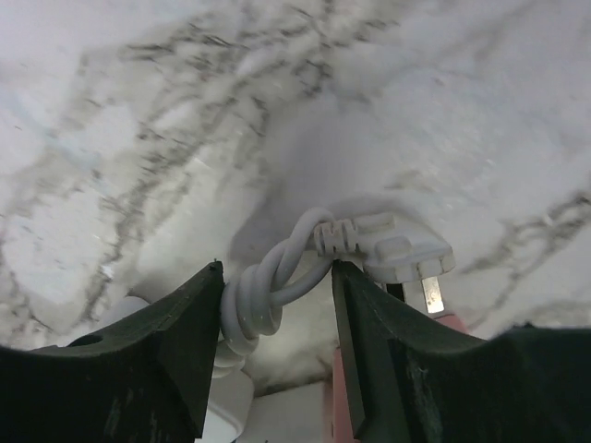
> Please tell me the depth of the white plug at [392, 249] as seen from the camera. Answer in a sentence.
From where the picture was taken, the white plug at [392, 249] is about 5.4 inches away.
> Please tell me the depth of pixel [452, 224] as seen from the camera. Answer in a sentence.
From where the picture was taken, pixel [452, 224] is about 5.8 inches away.
> Please tell me the depth of pixel [321, 211] as seen from the camera. Answer in a sentence.
From where the picture was taken, pixel [321, 211] is about 5.7 inches away.
> Please tell me the depth of pixel [411, 284] as seen from the camera. Answer in a sentence.
From where the picture was taken, pixel [411, 284] is about 6.2 inches away.
> Please tell me the depth of pixel [53, 252] as seen from the camera. Answer in a sentence.
From where the picture was taken, pixel [53, 252] is about 6.5 inches away.
> Please tell me the depth of pixel [461, 264] as seen from the camera. Answer in a sentence.
From where the picture was taken, pixel [461, 264] is about 6.0 inches away.
